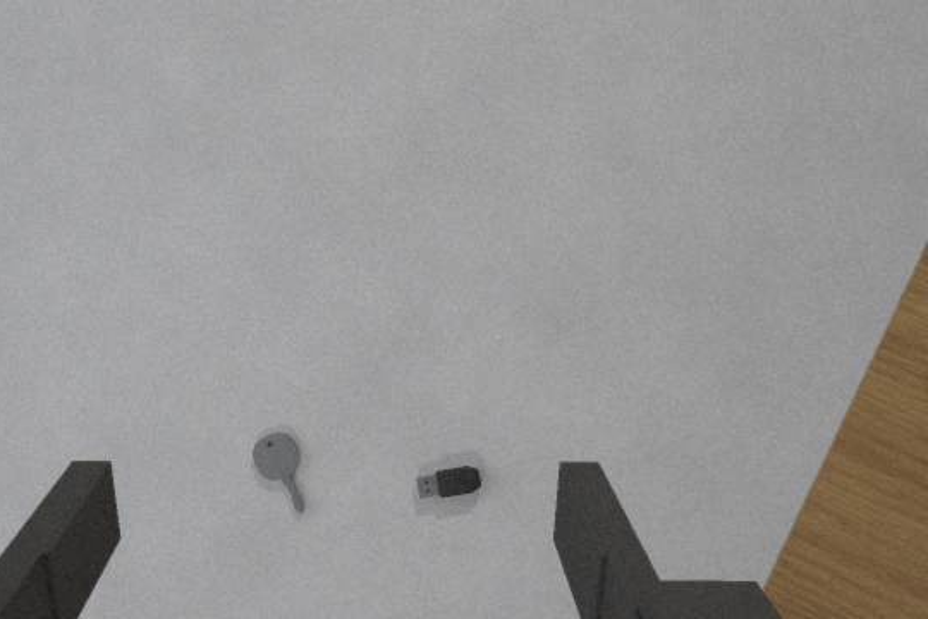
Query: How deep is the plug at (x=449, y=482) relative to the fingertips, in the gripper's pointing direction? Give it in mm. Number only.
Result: 247
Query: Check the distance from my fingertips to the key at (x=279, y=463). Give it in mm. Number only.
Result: 308
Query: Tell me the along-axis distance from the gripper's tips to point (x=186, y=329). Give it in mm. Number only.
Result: 312
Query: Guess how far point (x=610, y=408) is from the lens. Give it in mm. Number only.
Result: 438
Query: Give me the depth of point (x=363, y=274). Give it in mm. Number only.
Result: 468
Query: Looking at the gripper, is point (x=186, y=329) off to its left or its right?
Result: left
